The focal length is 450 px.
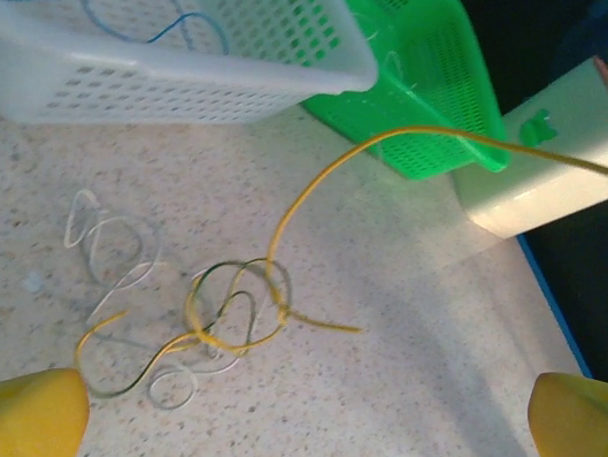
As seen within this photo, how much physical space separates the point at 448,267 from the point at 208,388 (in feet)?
1.077

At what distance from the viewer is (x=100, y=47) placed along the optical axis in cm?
16.8

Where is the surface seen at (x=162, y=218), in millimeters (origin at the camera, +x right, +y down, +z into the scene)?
(-89, -6, 279)

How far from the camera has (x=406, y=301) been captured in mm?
413

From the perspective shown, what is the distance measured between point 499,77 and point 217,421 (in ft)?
2.370

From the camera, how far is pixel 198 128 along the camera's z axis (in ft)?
1.094

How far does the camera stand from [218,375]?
0.845 feet

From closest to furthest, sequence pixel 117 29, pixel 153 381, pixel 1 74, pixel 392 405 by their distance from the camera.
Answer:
pixel 1 74 < pixel 153 381 < pixel 117 29 < pixel 392 405

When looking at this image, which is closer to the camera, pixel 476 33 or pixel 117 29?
pixel 117 29

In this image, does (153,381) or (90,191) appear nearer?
(153,381)

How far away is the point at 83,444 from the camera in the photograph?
0.199 meters

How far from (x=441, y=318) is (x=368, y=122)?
0.203 metres

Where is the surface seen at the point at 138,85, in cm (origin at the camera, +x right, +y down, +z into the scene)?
(-8.4, -7.2, 22.5)

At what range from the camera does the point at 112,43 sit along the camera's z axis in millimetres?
173

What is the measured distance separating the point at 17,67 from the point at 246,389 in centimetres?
20.2

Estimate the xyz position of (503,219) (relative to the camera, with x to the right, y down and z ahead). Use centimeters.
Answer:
(26.1, -1.2, 58.5)

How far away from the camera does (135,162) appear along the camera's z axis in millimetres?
283

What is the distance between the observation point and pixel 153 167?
0.955 ft

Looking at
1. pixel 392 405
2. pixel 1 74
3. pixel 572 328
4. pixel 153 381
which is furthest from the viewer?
pixel 572 328

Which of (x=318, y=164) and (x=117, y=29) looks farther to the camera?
(x=318, y=164)

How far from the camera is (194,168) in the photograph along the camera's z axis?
31.4cm

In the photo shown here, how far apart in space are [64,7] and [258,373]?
0.267 m

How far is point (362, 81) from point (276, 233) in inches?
4.89
